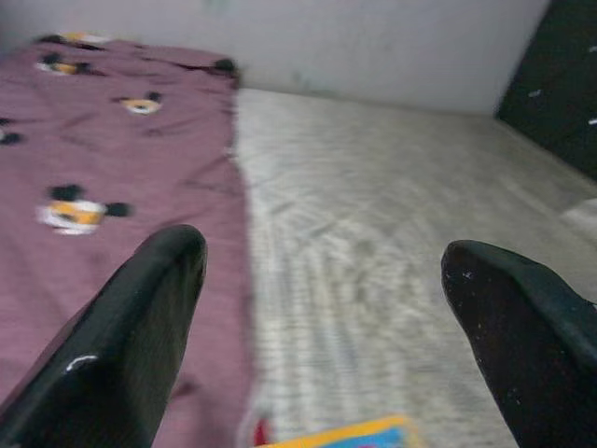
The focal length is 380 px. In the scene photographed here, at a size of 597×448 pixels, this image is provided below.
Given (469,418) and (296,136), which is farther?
(296,136)

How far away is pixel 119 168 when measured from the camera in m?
0.703

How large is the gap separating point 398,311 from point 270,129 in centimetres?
64.9

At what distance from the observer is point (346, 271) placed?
619mm

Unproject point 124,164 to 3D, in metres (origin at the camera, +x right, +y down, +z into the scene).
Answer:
(-0.333, -0.111, 0.715)

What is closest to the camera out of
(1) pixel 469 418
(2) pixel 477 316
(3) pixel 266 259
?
(2) pixel 477 316

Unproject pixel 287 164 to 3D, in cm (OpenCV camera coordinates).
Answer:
(-3.2, -13.7, 88.4)

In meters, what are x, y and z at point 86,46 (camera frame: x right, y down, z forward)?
(-0.612, -0.505, 1.076)

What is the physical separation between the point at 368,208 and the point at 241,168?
0.943 feet

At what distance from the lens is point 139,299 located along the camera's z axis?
0.066 m

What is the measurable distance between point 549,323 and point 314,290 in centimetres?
51.2

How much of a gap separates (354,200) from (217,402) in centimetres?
52.5

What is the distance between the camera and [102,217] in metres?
0.587

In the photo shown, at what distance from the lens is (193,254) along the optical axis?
0.092 metres

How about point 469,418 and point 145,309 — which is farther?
point 469,418

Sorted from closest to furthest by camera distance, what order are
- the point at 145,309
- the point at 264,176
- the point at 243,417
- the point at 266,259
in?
the point at 145,309, the point at 243,417, the point at 266,259, the point at 264,176

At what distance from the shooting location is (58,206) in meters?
0.587

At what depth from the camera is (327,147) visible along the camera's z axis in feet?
3.307

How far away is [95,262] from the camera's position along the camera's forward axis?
0.508m

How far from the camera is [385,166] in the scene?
3.203ft

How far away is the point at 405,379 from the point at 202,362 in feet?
0.812

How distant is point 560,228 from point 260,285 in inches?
29.75

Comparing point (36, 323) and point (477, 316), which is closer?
point (477, 316)
